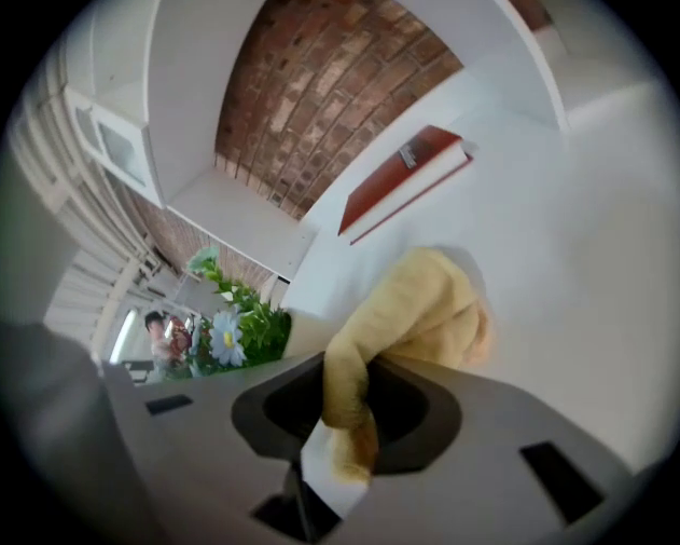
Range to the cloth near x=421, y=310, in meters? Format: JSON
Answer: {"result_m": 0.095}
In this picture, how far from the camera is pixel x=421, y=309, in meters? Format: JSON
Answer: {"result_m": 0.095}
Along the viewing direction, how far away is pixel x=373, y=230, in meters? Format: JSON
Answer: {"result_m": 0.291}
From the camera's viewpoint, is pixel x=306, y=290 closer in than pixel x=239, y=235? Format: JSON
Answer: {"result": true}
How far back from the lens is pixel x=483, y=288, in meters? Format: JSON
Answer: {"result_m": 0.103}
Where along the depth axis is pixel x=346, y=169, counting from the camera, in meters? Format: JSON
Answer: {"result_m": 0.420}
